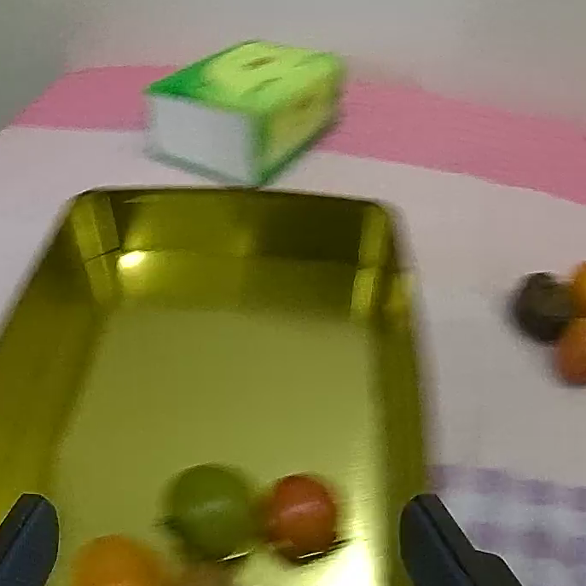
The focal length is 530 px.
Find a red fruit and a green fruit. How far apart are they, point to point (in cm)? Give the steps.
Red fruit: pixel (302, 515), depth: about 18.0 cm
Green fruit: pixel (212, 511), depth: about 17.9 cm
Offset across the image: about 3.2 cm
Depth offset = 18.0 - 17.9 = 0.1 cm
Total distance = sqrt(offset across the image^2 + depth offset^2) = sqrt(3.2^2 + 0.1^2) = 3.2 cm
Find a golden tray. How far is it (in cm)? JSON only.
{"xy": [234, 201], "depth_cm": 26.7}
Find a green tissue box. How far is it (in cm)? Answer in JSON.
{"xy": [251, 110], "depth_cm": 30.1}
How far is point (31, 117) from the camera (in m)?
0.448
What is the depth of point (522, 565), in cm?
18.5
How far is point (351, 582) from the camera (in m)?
0.189
